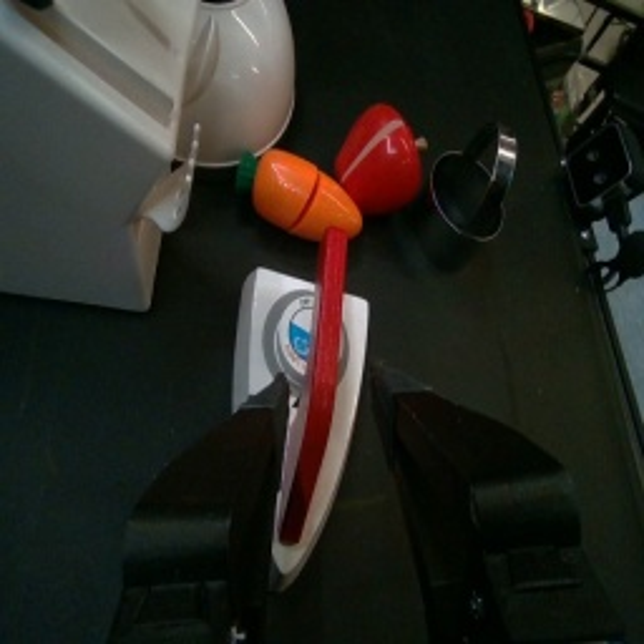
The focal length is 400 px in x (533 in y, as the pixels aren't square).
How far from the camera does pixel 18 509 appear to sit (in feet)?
0.619

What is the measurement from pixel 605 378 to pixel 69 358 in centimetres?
37.2

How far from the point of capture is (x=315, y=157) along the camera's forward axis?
0.962 feet

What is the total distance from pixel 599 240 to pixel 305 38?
28.7 centimetres

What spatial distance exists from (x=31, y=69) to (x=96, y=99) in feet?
0.054

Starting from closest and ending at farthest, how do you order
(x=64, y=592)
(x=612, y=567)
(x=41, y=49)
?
(x=41, y=49), (x=64, y=592), (x=612, y=567)

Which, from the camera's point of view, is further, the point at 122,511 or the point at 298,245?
the point at 298,245

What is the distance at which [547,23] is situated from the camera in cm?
74.5

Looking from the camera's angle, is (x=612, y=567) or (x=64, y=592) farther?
(x=612, y=567)

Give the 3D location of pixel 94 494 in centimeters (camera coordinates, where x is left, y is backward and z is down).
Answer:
(11.6, -19.8, 6.4)

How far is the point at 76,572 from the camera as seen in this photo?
0.615 ft

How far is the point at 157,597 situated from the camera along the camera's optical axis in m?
0.069

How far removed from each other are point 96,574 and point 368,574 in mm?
139

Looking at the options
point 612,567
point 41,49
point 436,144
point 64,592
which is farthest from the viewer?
point 436,144

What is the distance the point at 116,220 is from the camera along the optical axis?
0.520 ft

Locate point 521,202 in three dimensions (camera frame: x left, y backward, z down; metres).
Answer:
(-0.171, -0.337, -0.080)

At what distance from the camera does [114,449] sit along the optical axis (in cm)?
20.6

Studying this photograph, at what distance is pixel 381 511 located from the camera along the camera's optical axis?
0.232m

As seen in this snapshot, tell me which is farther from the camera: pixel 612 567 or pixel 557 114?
pixel 557 114

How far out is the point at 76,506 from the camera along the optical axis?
0.195m

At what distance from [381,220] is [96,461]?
0.704ft

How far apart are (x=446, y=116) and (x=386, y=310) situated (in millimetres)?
160

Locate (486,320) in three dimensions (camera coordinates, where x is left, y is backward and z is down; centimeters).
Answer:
(-12.2, -29.2, -0.3)
